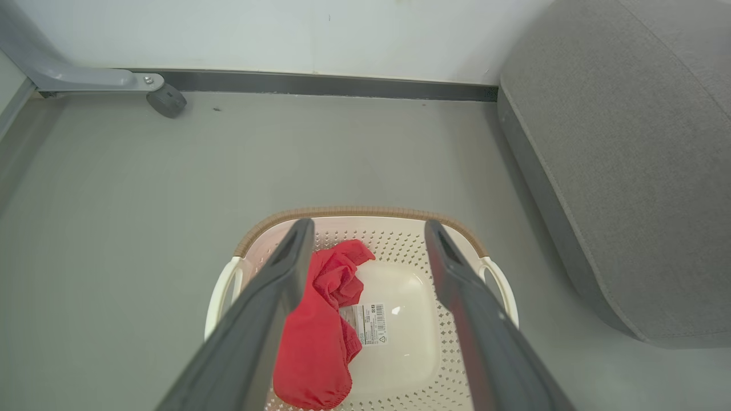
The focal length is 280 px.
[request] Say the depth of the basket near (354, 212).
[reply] 36.2 cm.
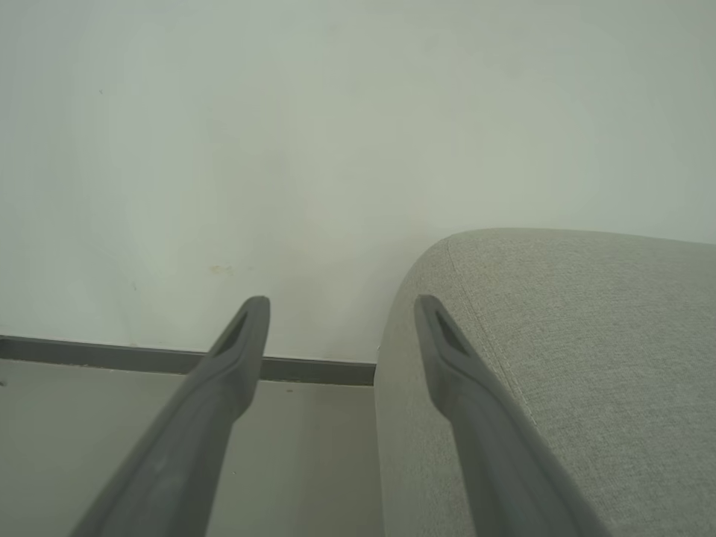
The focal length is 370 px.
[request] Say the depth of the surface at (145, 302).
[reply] 54.5 cm.
